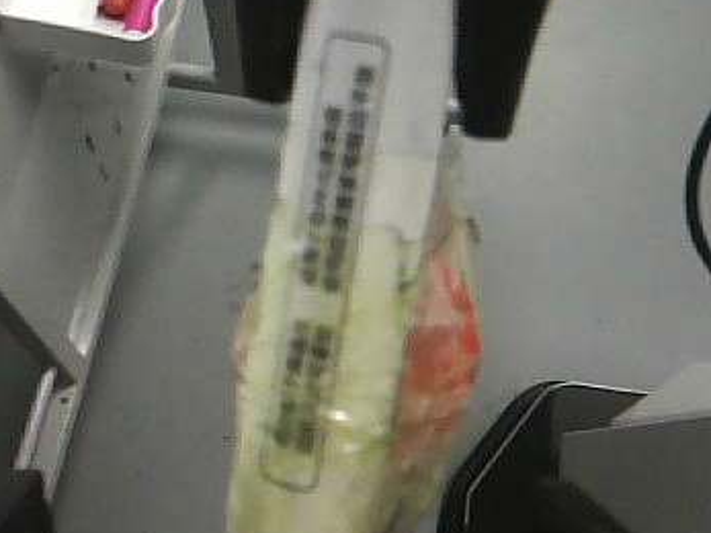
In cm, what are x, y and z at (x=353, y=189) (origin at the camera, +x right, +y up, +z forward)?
(0.0, 0.7, 9.2)

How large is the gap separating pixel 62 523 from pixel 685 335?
712 mm

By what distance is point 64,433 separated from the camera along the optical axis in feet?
2.277

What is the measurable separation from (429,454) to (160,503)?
101.2 centimetres

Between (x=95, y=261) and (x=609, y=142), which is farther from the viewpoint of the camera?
(x=609, y=142)

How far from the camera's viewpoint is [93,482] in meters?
1.084

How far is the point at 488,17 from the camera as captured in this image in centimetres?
9.2

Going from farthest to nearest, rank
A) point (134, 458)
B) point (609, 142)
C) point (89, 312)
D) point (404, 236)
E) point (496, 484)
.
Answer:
point (609, 142), point (134, 458), point (496, 484), point (89, 312), point (404, 236)

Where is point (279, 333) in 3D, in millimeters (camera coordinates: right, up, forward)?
(-7, -6, 96)

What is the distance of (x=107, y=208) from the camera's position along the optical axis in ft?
2.460

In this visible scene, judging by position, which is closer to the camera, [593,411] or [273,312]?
[273,312]

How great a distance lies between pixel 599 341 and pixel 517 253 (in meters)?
0.135

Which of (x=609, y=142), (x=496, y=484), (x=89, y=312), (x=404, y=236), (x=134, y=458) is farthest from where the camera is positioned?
(x=609, y=142)

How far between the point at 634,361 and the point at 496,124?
3.559ft

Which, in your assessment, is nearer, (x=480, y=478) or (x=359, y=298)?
(x=359, y=298)

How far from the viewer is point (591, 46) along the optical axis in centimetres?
129.9

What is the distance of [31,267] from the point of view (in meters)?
0.598

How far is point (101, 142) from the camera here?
2.319 feet

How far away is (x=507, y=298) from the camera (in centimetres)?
116.6

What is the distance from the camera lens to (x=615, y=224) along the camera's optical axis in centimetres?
120.5

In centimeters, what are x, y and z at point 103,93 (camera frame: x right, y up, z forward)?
(-17.6, 12.1, 69.4)

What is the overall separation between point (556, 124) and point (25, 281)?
0.823 metres

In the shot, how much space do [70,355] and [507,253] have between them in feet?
2.072
